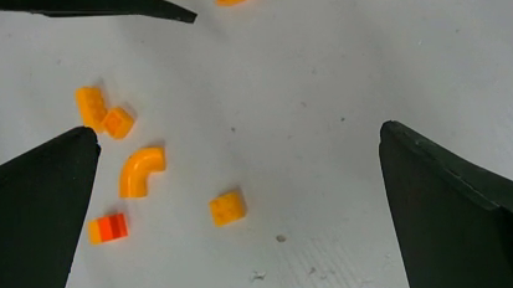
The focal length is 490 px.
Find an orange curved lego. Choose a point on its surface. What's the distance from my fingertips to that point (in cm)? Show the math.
Where the fingertips would meet: at (237, 135), depth ≈ 14.9 cm
Orange curved lego: at (148, 160), depth ≈ 32.4 cm
Ahead = object depth − fingertip depth = 32.4 − 14.9 = 17.5 cm
Right of the fingertips ≈ -6.5 cm
Down from the fingertips ≈ 3.9 cm
Distance = √(ahead² + right² + down²) = √(17.5² + (-6.5)² + 3.9²) = 19.1 cm
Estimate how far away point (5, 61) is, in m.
0.409
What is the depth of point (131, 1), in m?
0.218
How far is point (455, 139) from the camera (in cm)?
25.0
